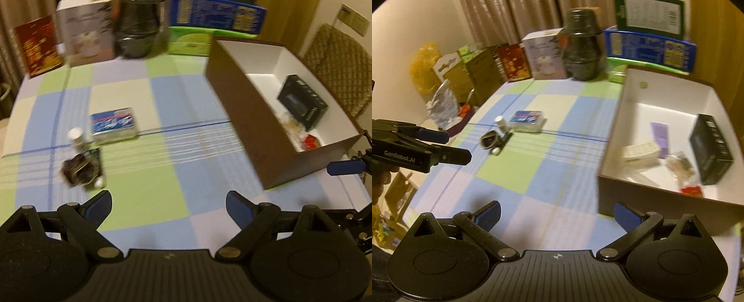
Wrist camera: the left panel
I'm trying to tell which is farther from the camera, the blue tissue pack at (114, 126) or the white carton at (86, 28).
the white carton
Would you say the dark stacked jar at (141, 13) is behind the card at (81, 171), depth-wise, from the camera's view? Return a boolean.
true
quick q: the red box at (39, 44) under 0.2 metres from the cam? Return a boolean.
false
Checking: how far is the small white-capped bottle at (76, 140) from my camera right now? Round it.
31 centimetres
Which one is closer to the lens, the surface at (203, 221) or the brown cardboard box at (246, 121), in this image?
the surface at (203, 221)
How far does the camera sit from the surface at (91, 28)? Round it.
41 centimetres
